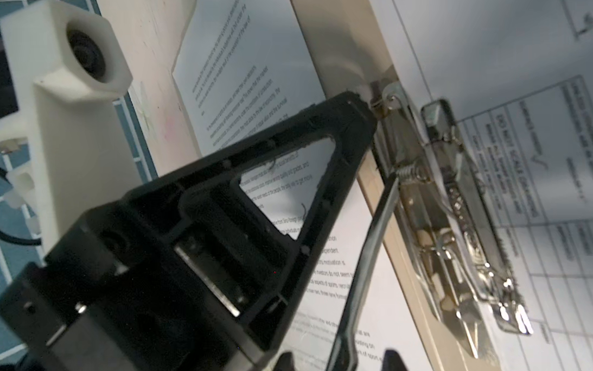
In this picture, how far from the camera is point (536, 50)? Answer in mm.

Around 81 millimeters.

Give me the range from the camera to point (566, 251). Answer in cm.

Close to 9.1 centimeters.

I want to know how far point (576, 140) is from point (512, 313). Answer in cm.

I get 5.7 centimeters.

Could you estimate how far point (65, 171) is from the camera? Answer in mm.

That's 136 millimeters.

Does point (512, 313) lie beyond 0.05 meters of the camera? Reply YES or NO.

YES

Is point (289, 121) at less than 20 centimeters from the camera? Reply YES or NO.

YES

